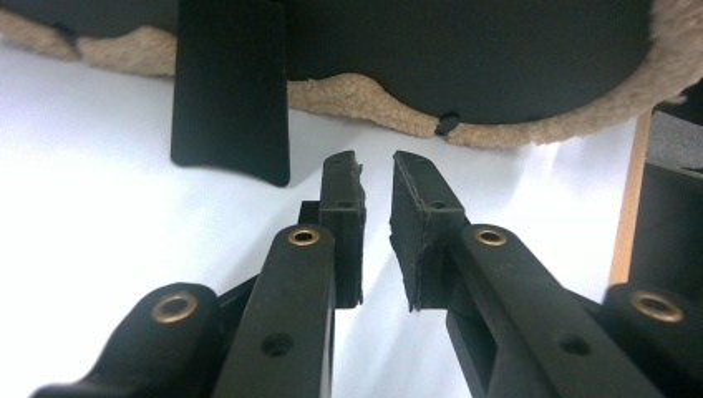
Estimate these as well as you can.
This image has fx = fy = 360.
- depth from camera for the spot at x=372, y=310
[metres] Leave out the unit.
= 0.137
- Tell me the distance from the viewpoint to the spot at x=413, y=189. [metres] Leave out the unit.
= 0.091
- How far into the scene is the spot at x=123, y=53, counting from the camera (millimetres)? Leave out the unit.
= 182
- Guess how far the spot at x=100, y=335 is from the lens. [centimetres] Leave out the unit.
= 11.8
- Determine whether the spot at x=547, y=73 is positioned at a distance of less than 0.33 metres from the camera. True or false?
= True.
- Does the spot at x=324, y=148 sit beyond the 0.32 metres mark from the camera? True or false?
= False.
